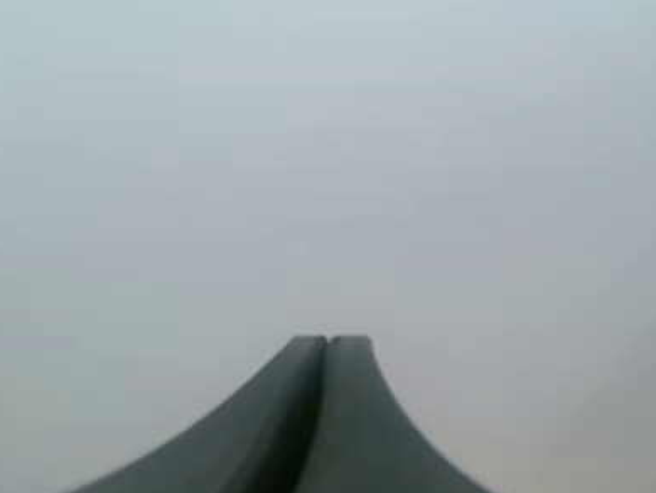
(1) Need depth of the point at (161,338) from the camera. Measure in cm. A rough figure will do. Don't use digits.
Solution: fifty-two centimetres
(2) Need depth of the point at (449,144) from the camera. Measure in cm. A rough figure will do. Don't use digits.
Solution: forty-seven centimetres
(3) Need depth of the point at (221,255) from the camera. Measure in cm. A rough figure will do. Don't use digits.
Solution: fifty-one centimetres
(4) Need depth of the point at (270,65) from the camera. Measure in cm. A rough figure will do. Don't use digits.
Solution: forty-nine centimetres
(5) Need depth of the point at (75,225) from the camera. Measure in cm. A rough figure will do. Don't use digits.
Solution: fifty-three centimetres
